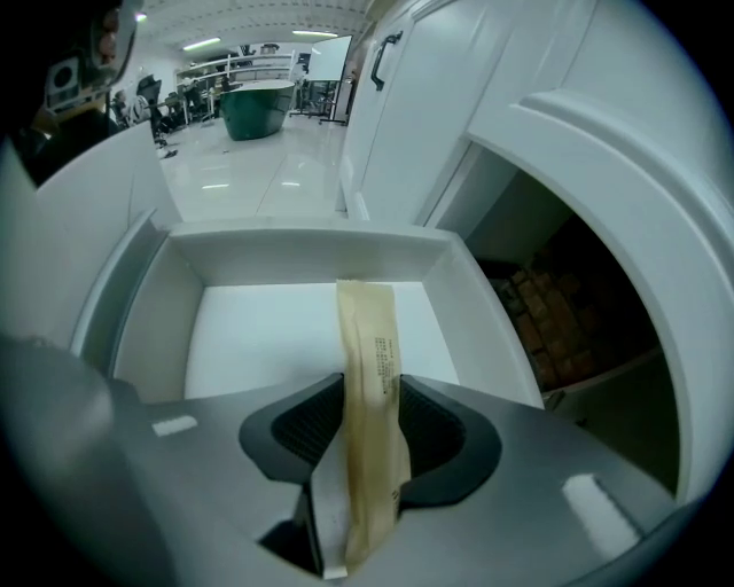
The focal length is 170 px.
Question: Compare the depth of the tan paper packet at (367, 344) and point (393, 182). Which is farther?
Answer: point (393, 182)

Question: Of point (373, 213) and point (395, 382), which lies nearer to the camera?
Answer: point (395, 382)

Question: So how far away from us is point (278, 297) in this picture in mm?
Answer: 119

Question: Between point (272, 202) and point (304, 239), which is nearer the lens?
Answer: point (304, 239)

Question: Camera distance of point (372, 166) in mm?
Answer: 270

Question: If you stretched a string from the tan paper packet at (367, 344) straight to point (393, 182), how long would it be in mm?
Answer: 192

